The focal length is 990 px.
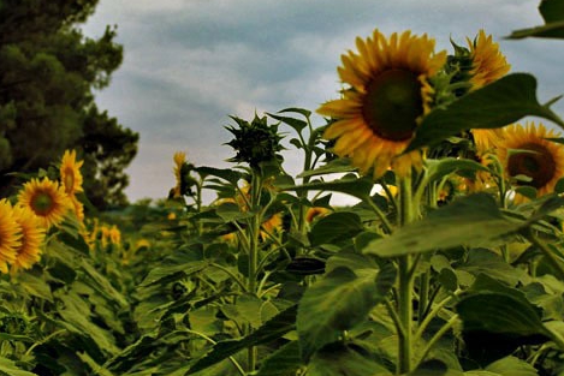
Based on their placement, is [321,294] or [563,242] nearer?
[321,294]

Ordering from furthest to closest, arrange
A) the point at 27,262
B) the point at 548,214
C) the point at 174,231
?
1. the point at 174,231
2. the point at 27,262
3. the point at 548,214

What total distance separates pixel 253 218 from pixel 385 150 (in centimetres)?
122

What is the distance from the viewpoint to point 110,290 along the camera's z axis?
4976 millimetres

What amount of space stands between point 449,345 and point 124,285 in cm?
514

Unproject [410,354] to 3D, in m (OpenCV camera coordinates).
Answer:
(0.18, 0.23, 1.44)

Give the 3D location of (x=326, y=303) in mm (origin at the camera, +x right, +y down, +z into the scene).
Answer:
(56, 147, 1294)

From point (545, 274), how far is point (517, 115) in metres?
1.78

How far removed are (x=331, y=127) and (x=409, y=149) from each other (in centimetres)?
57

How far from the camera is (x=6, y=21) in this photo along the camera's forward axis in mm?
25736

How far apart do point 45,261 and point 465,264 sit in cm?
275

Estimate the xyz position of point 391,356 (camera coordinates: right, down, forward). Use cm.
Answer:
(18, 28, 168)

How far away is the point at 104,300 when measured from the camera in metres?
5.18

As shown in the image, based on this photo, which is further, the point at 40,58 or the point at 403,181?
the point at 40,58

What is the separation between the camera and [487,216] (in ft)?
3.65

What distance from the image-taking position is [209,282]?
3615mm

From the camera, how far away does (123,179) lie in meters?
27.6

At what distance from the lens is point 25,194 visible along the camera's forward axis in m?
4.76

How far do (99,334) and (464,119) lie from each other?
3064 millimetres

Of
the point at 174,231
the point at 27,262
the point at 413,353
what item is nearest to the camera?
the point at 413,353

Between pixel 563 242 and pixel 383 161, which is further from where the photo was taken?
pixel 563 242

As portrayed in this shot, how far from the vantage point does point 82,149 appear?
85.6 feet

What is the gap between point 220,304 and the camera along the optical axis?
114 inches
